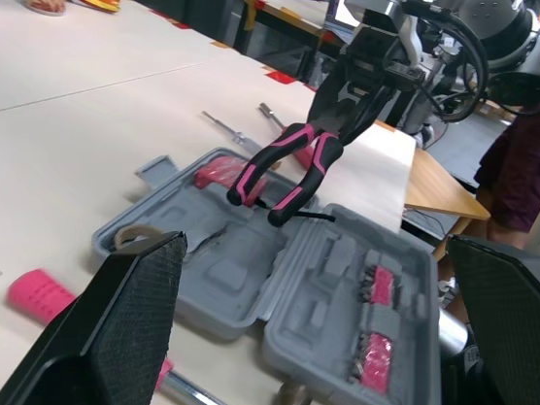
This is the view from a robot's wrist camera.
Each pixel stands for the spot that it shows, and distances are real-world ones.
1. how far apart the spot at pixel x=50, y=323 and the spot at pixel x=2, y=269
19.8 centimeters
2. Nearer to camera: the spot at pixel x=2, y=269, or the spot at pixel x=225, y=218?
the spot at pixel x=2, y=269
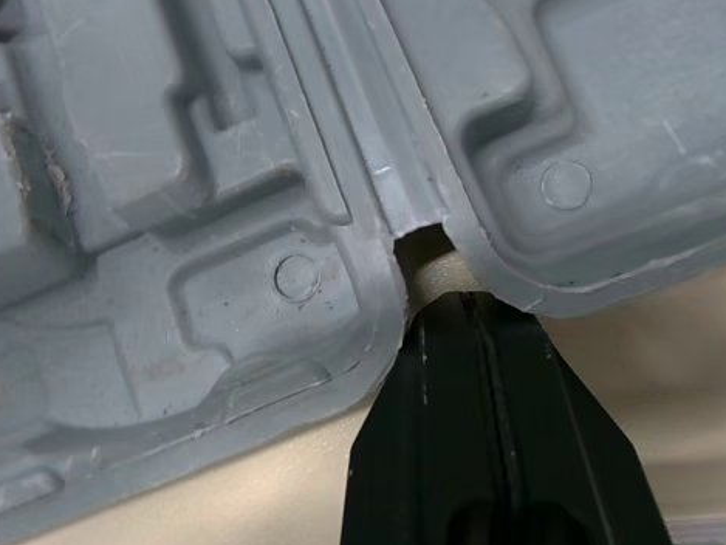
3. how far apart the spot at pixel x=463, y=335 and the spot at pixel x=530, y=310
1.1 centimeters
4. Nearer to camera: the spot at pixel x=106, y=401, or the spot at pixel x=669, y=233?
the spot at pixel x=669, y=233
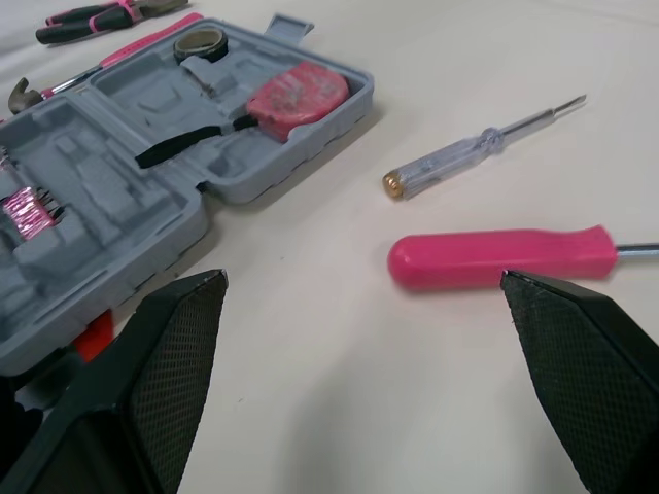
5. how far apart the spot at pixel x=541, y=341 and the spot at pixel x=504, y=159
14.3 centimeters
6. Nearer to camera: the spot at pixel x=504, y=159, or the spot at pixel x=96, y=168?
the spot at pixel x=504, y=159
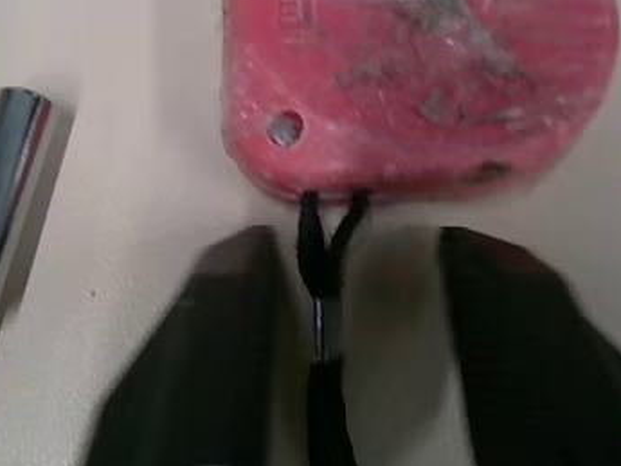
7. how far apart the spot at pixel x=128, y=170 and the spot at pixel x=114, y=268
1.5 centimeters
